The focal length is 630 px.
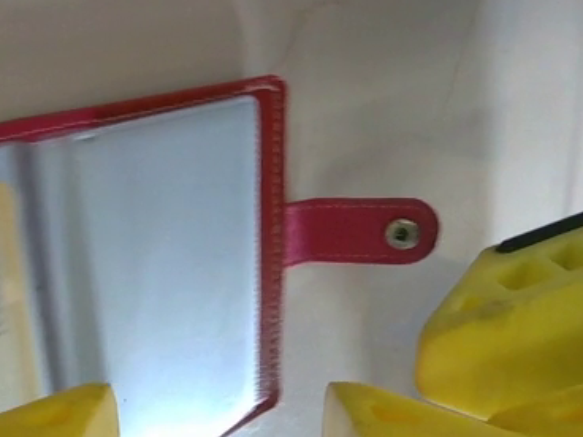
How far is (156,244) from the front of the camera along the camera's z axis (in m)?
0.14

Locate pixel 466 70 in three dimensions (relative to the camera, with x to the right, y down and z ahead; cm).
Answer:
(7.1, -6.1, 26.5)

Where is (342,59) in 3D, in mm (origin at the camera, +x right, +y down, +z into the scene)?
(16, -49, 194)

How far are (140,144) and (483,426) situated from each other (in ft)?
0.28

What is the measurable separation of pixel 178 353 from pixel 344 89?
0.10 meters

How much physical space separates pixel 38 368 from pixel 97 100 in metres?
0.06

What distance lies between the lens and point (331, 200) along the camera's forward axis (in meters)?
0.19

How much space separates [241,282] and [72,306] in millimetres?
53

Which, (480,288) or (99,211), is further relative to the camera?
(480,288)

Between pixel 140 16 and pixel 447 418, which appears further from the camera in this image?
pixel 140 16

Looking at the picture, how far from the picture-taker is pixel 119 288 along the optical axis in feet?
0.44

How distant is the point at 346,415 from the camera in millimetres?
81

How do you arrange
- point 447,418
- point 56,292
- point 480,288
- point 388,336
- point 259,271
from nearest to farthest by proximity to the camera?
point 447,418 < point 56,292 < point 480,288 < point 259,271 < point 388,336

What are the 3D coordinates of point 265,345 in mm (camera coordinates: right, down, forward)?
(-8, 37, 184)

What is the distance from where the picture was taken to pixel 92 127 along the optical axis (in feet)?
0.40

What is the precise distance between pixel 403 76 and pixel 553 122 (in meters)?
0.18

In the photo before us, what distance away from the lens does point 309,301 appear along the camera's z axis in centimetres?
21.4

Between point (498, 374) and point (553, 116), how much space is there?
0.27 metres

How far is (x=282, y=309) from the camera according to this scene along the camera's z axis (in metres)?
0.19

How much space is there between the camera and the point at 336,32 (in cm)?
18.8

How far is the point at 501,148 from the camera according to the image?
1.040 ft

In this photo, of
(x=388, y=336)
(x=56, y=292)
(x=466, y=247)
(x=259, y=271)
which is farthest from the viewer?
(x=466, y=247)

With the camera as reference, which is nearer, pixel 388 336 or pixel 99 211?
pixel 99 211
